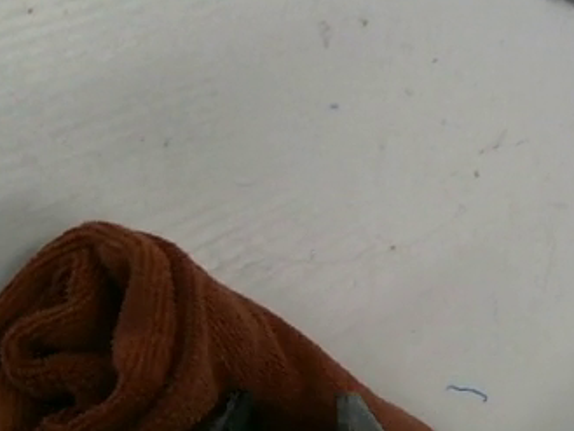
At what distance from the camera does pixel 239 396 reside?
0.444 ft

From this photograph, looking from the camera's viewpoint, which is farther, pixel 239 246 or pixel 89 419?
pixel 239 246

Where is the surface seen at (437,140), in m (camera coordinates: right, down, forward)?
(0.050, -0.024, 0.226)

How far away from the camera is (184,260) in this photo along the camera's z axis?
138 millimetres

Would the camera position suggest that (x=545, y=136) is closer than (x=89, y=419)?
No

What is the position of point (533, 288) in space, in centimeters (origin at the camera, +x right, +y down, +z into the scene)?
(9.6, 2.9, 26.0)

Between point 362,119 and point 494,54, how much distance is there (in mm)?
66

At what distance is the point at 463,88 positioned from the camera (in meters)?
0.232

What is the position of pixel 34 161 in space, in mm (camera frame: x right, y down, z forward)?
(-55, -11, 154)

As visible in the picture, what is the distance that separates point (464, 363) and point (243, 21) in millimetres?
139

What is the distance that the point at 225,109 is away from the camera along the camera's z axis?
18.1 cm

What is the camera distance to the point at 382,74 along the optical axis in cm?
21.1

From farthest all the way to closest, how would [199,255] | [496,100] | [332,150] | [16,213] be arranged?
[496,100], [332,150], [199,255], [16,213]

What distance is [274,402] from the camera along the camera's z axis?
142 millimetres

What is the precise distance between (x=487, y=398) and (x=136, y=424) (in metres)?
0.164

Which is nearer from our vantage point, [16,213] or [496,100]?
[16,213]

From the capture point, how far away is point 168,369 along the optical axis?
0.128 meters

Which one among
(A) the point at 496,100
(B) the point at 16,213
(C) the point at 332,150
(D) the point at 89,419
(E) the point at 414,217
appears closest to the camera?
(D) the point at 89,419

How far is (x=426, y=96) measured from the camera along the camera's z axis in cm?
22.2

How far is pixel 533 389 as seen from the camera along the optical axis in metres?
0.263

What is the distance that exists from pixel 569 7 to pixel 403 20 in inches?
3.57

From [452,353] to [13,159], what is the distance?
15.6 centimetres

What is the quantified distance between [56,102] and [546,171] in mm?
184
